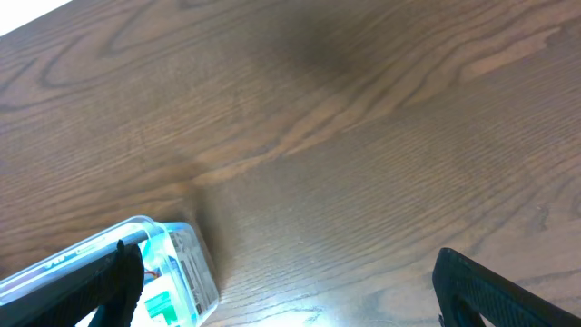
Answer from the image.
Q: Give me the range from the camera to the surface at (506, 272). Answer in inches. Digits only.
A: 12.1
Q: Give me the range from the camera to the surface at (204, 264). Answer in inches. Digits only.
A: 13.8
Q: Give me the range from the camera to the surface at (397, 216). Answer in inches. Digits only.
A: 13.1
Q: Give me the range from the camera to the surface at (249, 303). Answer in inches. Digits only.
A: 13.6
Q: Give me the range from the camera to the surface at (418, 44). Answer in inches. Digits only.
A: 13.8
